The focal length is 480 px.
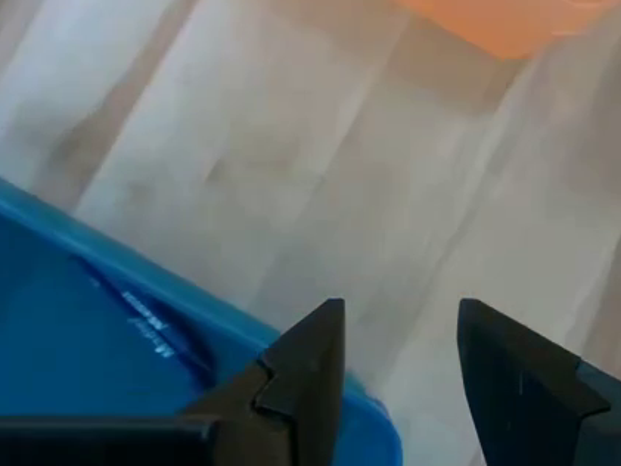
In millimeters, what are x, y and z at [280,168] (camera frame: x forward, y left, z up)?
(223, 13, 29)

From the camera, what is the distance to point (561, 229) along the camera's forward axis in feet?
0.70

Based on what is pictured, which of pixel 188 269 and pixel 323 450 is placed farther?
pixel 188 269

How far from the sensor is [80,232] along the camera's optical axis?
198 mm

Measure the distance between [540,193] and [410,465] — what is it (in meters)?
0.14

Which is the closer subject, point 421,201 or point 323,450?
point 323,450

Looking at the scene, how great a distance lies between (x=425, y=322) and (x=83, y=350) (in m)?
0.15

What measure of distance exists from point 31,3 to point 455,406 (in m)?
0.27

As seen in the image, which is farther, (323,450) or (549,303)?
(549,303)

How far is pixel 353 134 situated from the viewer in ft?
0.73

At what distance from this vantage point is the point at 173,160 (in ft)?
0.74

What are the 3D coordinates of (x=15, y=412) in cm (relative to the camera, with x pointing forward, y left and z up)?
(22.3, 12.8, -7.9)

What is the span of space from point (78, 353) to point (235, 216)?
9.2 centimetres

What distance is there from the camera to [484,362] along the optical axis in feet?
0.27

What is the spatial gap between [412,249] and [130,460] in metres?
0.19

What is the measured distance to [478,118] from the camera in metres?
0.22

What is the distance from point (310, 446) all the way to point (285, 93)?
7.23 inches

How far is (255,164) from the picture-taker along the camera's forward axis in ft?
0.73

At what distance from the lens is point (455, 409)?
212 millimetres

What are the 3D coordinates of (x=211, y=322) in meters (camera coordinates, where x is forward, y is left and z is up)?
(0.163, 0.032, -0.030)

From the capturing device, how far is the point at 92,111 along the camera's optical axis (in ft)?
0.75
